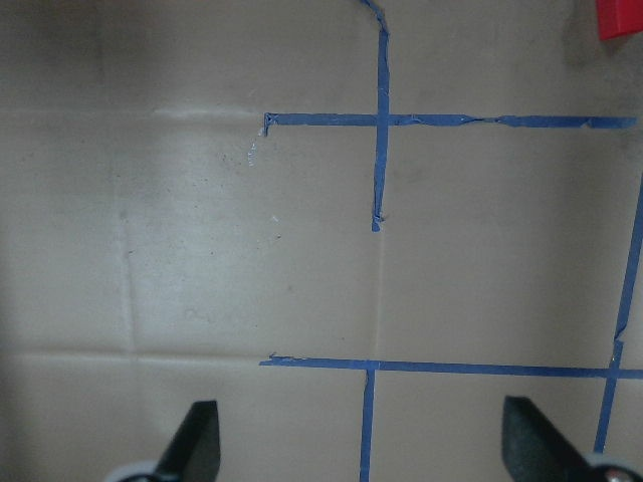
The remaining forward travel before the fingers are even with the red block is 22.5 cm.
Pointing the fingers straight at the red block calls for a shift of 21.7 cm to the right and 21.0 cm up.
